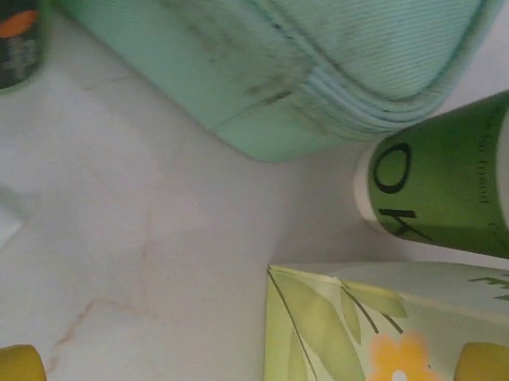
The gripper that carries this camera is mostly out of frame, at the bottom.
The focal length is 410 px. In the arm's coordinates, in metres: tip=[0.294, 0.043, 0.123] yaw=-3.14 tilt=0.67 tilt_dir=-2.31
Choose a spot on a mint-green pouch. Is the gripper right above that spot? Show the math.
Mint-green pouch: at (296, 58)
Where the gripper would land: (137, 296)
Gap right in the image ≈ 0.028 m
Gap up in the image ≈ 0.083 m
Image right, in the arm's axes = (cos(yaw), sin(yaw)) = (cos(-3.14), sin(-3.14)) = (-1.000, -0.002)
Image up, in the arm's axes = (-sin(yaw), cos(yaw)) = (0.002, -1.000)
Move = gap right × image right + gap up × image up = 0.028 × (-1.000, -0.002) + 0.083 × (0.002, -1.000) = (-0.028, -0.083) m
Goal = tip + move = (0.294, 0.043) + (-0.028, -0.083) = (0.266, -0.040) m
Distance to move = √((-0.028)² + (-0.083)²) = 0.088 m
Lined up (within 0.02 m)? 0.088 ≥ 0.02, so no
